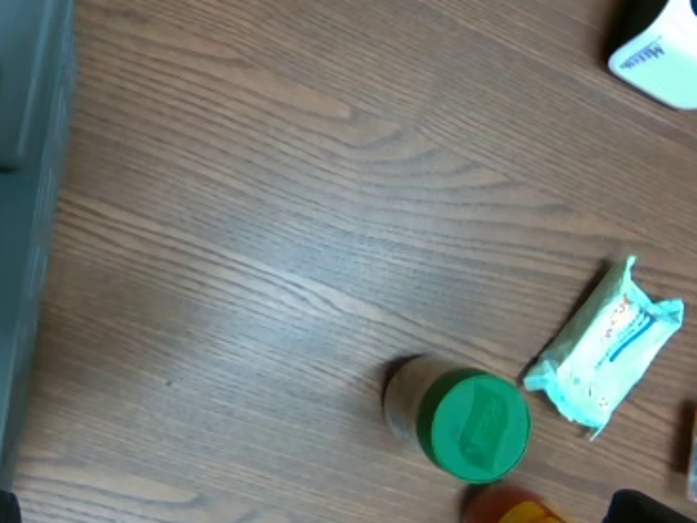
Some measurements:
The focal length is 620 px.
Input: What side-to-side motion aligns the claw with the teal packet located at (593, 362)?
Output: Right by 20.9 cm
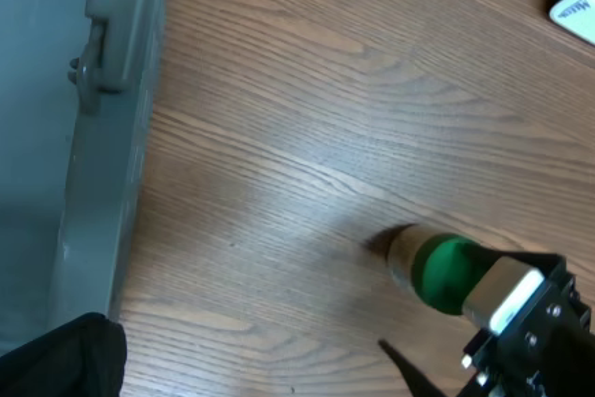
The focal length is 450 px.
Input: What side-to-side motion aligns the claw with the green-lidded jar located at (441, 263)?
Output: Right by 9.0 cm
